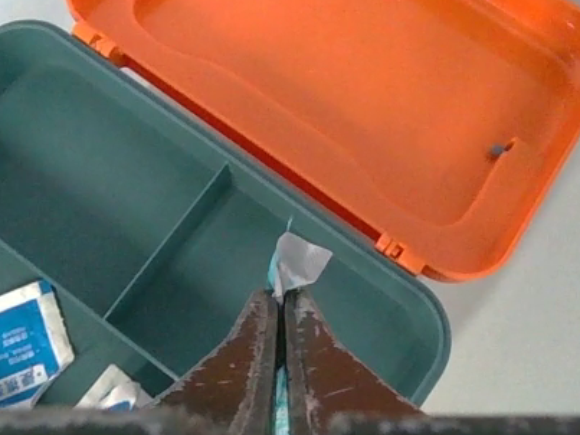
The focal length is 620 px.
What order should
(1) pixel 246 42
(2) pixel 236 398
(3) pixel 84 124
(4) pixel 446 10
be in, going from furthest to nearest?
1. (4) pixel 446 10
2. (1) pixel 246 42
3. (3) pixel 84 124
4. (2) pixel 236 398

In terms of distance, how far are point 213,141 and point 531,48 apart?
0.17 metres

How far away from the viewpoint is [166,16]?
0.29m

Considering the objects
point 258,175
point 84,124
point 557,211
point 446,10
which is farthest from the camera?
point 557,211

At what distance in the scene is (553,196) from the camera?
0.37m

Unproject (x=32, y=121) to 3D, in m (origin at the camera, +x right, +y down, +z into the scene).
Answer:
(-0.109, -0.040, 0.260)

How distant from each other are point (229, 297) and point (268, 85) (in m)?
0.10

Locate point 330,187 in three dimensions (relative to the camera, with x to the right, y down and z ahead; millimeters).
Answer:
(16, -12, 247)

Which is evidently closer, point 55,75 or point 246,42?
point 55,75

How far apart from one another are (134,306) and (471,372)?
19.8 centimetres

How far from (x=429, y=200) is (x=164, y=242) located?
0.375ft

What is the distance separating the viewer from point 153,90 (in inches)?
10.11

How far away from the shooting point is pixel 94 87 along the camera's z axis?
258 mm

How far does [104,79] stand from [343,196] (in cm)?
10.6

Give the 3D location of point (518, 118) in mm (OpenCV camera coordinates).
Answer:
(107, -46, 291)

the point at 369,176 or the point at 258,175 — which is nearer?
the point at 258,175

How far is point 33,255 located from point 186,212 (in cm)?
6.7

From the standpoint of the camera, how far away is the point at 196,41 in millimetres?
289

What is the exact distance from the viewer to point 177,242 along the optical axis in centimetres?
24.1

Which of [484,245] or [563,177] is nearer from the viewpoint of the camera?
[484,245]

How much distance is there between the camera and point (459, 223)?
0.26 m

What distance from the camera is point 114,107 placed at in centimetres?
25.7

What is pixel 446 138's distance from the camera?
11.20 inches
